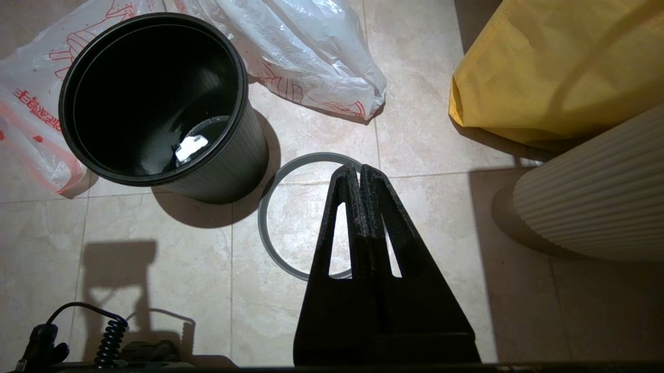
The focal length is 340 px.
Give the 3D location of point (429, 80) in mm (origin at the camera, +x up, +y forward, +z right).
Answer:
(235, 718, 208)

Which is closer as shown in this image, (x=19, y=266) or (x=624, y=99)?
(x=624, y=99)

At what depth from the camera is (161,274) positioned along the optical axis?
0.65 m

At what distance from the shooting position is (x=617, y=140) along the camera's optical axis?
0.37 metres

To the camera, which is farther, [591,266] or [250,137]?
[591,266]

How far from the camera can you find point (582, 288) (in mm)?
617

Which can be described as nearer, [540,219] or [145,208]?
[540,219]

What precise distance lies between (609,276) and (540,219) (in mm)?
242

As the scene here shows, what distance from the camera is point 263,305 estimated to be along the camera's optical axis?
0.63m

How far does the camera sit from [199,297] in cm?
63.8

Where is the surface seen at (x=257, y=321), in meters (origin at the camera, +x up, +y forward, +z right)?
(-0.251, 0.627, -0.142)

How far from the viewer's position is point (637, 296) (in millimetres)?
611

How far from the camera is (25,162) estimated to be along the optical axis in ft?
2.30

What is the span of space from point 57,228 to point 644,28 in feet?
3.26

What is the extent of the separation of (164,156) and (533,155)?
749 mm

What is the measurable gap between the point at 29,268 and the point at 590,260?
1.10 meters

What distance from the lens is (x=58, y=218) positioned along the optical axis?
0.68 m

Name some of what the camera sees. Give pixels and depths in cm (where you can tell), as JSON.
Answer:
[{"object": "bin", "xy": [155, 98], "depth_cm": 59.5}, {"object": "small white scrap", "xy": [191, 146], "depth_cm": 69.7}, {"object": "loose grey hoop", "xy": [264, 206]}]
